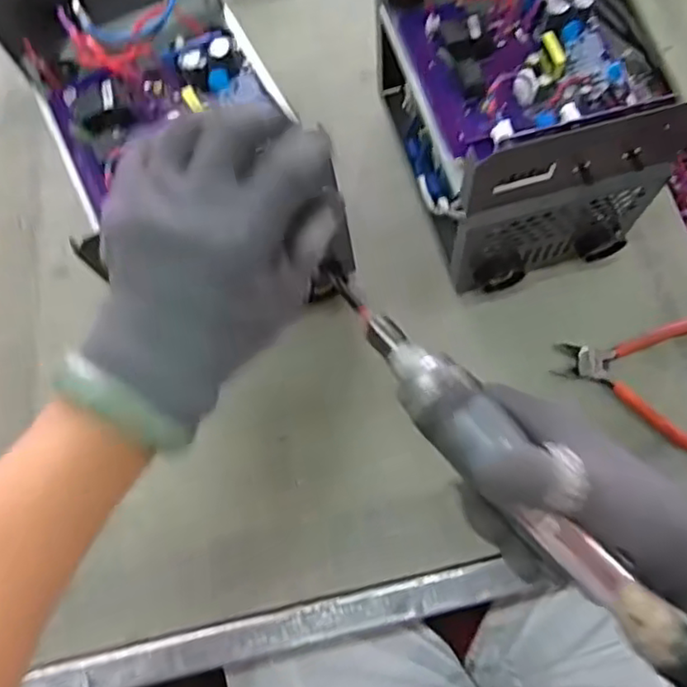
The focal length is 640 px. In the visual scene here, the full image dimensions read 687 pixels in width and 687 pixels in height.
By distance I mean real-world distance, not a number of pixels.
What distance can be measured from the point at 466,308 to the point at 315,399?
139 mm

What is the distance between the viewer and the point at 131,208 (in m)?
0.266

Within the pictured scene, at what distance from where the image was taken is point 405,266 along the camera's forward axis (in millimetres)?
531

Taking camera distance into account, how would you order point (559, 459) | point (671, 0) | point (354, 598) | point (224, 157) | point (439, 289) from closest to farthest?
point (224, 157)
point (559, 459)
point (354, 598)
point (439, 289)
point (671, 0)

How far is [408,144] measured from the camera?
53.4cm

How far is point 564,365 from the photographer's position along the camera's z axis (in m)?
0.489

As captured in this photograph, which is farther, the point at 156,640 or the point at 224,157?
the point at 156,640

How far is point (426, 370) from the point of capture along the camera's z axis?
0.349 m

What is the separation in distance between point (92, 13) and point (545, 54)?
30.1cm

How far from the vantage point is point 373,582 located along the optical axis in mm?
472

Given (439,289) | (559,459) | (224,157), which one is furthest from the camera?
(439,289)

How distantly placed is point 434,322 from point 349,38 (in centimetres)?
31.2

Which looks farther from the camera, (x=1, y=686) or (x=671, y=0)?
(x=671, y=0)

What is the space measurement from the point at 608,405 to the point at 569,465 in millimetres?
203

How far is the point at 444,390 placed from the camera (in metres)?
0.339

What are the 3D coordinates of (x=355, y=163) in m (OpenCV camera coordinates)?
(0.011, -0.166, 0.574)

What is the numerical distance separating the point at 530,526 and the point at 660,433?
0.210 meters

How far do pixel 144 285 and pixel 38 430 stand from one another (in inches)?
3.18

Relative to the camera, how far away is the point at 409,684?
54.0cm

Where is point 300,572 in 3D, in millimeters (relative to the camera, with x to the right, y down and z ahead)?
(-28, 158, 479)

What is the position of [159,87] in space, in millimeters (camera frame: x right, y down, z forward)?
(-125, -175, 431)

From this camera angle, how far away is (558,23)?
1.305 ft
